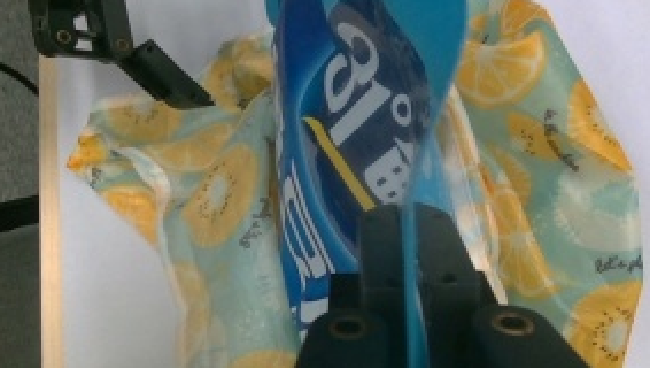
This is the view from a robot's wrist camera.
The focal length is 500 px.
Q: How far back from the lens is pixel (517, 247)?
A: approximately 20.2 centimetres
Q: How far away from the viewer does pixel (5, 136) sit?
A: approximately 111.1 centimetres
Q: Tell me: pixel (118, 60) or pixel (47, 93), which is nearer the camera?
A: pixel (118, 60)
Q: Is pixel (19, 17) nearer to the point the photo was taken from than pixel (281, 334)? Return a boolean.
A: false
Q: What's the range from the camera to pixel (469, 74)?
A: approximately 21.4 centimetres
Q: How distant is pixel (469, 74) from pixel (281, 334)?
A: approximately 13.3 centimetres
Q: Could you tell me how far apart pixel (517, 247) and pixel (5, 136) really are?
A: approximately 119.2 centimetres
